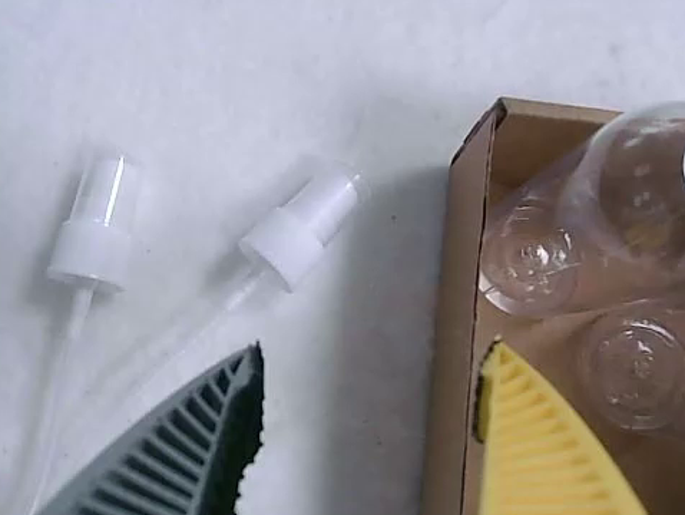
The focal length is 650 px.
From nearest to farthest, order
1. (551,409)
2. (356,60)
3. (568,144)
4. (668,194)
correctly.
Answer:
(551,409) → (668,194) → (568,144) → (356,60)

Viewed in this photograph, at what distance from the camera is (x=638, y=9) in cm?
26.6

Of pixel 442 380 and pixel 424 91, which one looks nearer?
pixel 442 380

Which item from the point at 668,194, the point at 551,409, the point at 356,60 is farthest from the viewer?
the point at 356,60

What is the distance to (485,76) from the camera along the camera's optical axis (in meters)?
0.249

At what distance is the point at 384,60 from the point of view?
9.63 inches

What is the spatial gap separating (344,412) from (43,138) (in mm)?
139

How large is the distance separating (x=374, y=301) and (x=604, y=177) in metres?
0.094

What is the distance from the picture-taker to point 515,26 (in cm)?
25.6

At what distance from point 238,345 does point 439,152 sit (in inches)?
3.95

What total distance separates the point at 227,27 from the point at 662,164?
16.3 cm

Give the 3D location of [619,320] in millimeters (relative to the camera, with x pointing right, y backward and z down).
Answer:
(96, -230, 22)

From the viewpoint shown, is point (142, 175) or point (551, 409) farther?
point (142, 175)

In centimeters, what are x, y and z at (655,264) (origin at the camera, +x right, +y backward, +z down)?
(6.8, -14.6, 0.2)

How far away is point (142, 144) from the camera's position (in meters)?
0.224

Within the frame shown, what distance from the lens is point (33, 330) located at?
0.670 ft

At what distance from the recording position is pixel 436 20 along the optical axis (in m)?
0.252

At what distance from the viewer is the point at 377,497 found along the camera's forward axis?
8.15 inches

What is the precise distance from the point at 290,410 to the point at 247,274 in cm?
4.7

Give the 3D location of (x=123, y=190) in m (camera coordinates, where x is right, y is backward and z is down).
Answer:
(-0.071, -0.208, -0.022)

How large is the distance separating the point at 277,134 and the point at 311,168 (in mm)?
18

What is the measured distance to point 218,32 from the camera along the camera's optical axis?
239 mm

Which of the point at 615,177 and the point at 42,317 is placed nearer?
the point at 615,177
